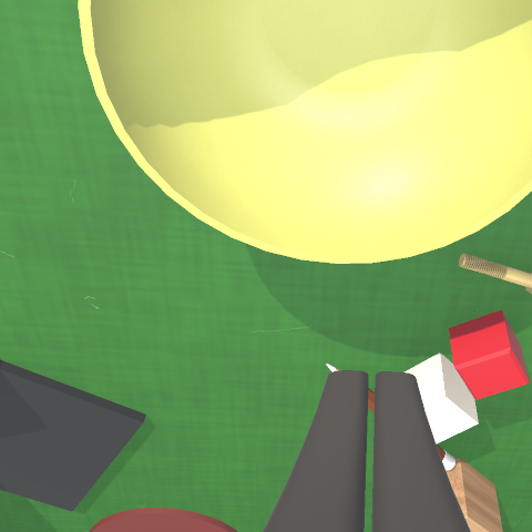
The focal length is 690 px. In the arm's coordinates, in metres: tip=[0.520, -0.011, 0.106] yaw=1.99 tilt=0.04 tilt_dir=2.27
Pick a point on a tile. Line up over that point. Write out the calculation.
Tile: pixel (9, 426)
Spot straight below the gripper: (365, 41)
Gap right in the picture ≈ -0.179 m
Gap up in the picture ≈ -0.202 m
Picture right, in the arm's axes = (cos(yaw), sin(yaw)) = (cos(1.99), sin(1.99)) = (-0.407, 0.913)
Picture up, in the arm's axes = (-sin(yaw), cos(yaw)) = (-0.913, -0.407)
Move = gap right * picture right + gap up * picture up = -0.179 * (-0.407, 0.913) + (-0.202) * (-0.913, -0.407) = (0.257, -0.081) m
New position = tip + move = (0.520, -0.011) + (0.257, -0.081) = (0.777, -0.092) m
Distance to move = sqrt(0.257^2 + (-0.081)^2) = 0.269 m
Lined up already (within 0.02 m)? 0.269 >= 0.02, so no
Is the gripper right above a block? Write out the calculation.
Block: pixel (488, 355)
Spot straight below the gripper: (365, 41)
Gap right in the picture ≈ 0.053 m
Gap up in the picture ≈ -0.127 m
Picture right, in the arm's axes = (cos(yaw), sin(yaw)) = (cos(1.99), sin(1.99)) = (-0.407, 0.913)
Picture up, in the arm's axes = (-sin(yaw), cos(yaw)) = (-0.913, -0.407)
Move = gap right * picture right + gap up * picture up = 0.053 * (-0.407, 0.913) + (-0.127) * (-0.913, -0.407) = (0.094, 0.100) m
New position = tip + move = (0.520, -0.011) + (0.094, 0.100) = (0.614, 0.089) m
Distance to move = sqrt(0.094^2 + 0.100^2) = 0.137 m
Lined up (within 0.02 m)? 0.137 >= 0.02, so no
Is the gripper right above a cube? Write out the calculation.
Cube: pixel (444, 397)
Spot straight below the gripper: (365, 41)
Gap right in the picture ≈ 0.037 m
Gap up in the picture ≈ -0.152 m
Picture right, in the arm's axes = (cos(yaw), sin(yaw)) = (cos(1.99), sin(1.99)) = (-0.407, 0.913)
Picture up, in the arm's axes = (-sin(yaw), cos(yaw)) = (-0.913, -0.407)
Move = gap right * picture right + gap up * picture up = 0.037 * (-0.407, 0.913) + (-0.152) * (-0.913, -0.407) = (0.124, 0.096) m
New position = tip + move = (0.520, -0.011) + (0.124, 0.096) = (0.644, 0.085) m
Distance to move = sqrt(0.124^2 + 0.096^2) = 0.157 m
Lined up (within 0.02 m)? 0.157 >= 0.02, so no
